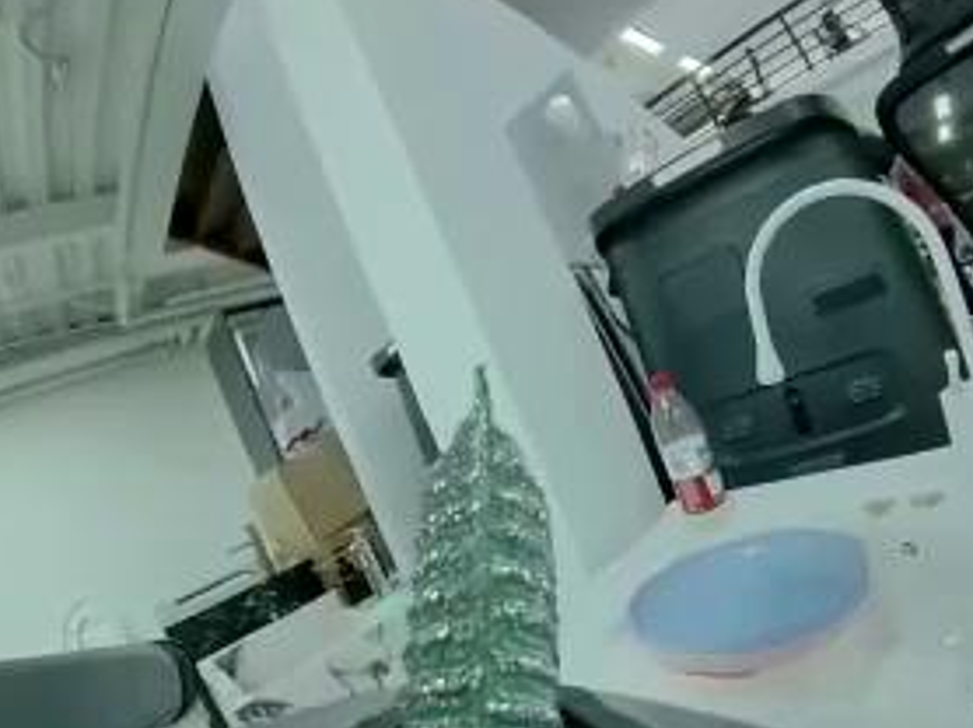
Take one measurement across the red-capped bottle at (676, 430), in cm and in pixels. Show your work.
Actual size ≈ 18.6 cm
Edge pixels: (657, 377), (706, 508)
Size in the image = √((706 - 657)² + (508 - 377)²) = 140 px
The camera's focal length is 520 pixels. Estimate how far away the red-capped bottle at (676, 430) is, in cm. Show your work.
Depth = focal length · actual size / size in the image = 520 · 18.6 / 140 = 69.1 cm
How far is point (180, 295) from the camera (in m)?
3.353
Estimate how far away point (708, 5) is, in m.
4.759
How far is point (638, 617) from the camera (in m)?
0.533
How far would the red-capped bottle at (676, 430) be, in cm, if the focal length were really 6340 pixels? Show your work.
Depth = focal length · actual size / size in the image = 6340 · 18.6 / 140 = 842.3 cm
